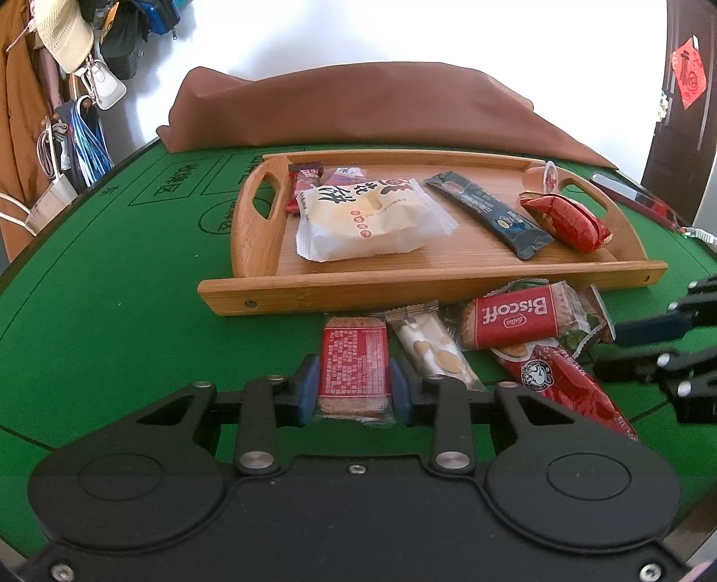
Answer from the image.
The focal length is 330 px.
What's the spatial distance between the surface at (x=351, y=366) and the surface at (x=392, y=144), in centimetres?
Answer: About 43.1 cm
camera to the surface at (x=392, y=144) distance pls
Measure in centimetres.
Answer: About 50.5 cm
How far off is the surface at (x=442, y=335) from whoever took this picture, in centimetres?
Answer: About 17.8 cm
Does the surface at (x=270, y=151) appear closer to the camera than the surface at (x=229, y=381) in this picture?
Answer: No
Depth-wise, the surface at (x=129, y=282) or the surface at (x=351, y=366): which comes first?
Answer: The surface at (x=351, y=366)
